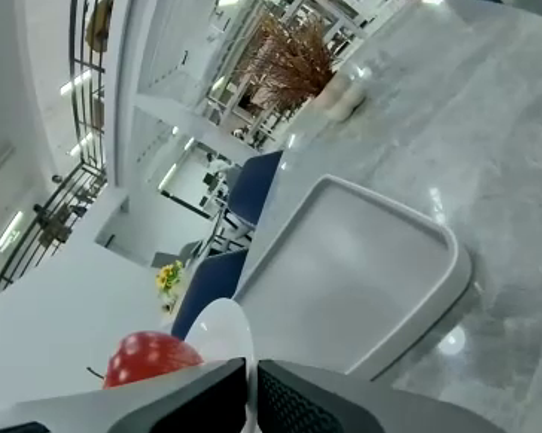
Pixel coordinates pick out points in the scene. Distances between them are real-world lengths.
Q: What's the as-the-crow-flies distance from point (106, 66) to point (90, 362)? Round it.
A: About 352 centimeters.
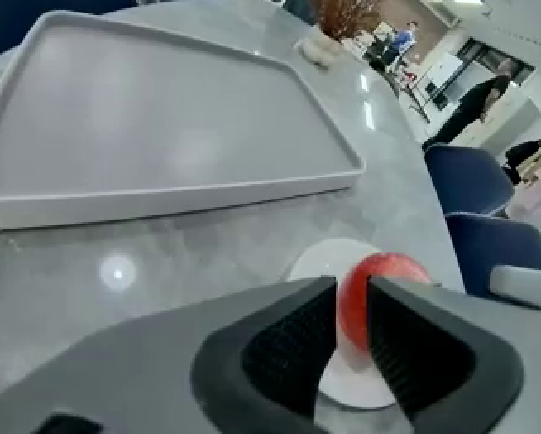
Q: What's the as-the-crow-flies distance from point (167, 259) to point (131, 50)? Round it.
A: About 26 centimeters.
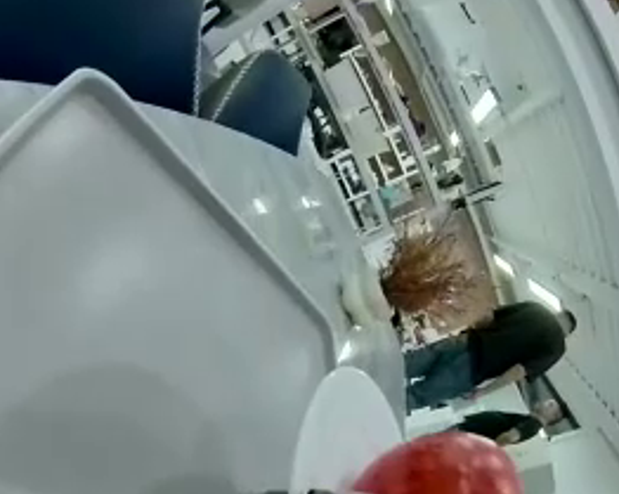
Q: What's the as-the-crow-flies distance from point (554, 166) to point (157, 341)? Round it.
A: About 432 centimeters.
